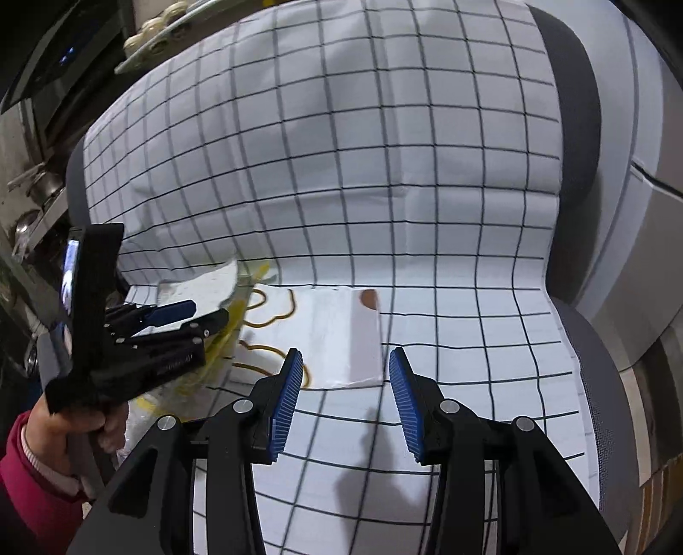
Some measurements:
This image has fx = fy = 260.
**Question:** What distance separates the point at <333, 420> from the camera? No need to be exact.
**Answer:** 19cm

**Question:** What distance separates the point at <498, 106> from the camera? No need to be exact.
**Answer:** 16cm

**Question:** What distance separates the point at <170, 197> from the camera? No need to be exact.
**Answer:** 26cm

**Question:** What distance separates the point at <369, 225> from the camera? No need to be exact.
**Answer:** 26cm

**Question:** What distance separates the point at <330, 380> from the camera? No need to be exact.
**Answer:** 21cm

